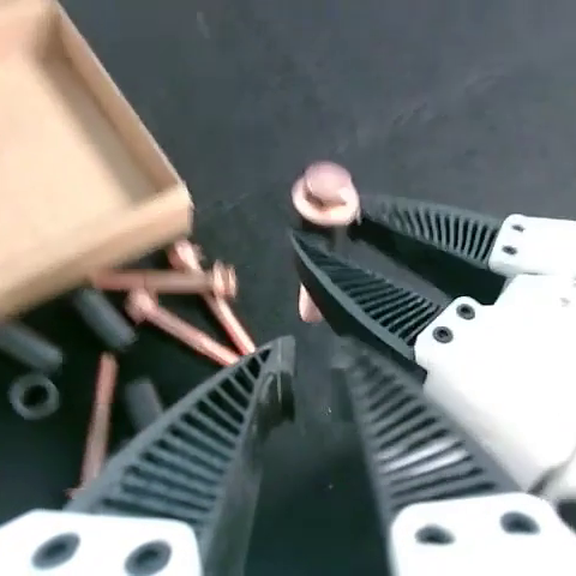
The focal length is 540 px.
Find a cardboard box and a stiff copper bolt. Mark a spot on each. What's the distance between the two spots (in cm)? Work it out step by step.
Cardboard box: at (75, 191), depth: about 30.5 cm
Stiff copper bolt: at (219, 282), depth: about 31.2 cm
Offset in the image plane: about 9.3 cm
Depth offset = 31.2 - 30.5 = 0.7 cm
Total distance = sqrt(offset in the image plane^2 + depth offset^2) = sqrt(9.3^2 + 0.7^2) = 9.3 cm
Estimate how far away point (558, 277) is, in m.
0.17
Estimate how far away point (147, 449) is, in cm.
9.1
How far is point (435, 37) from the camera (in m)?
0.44
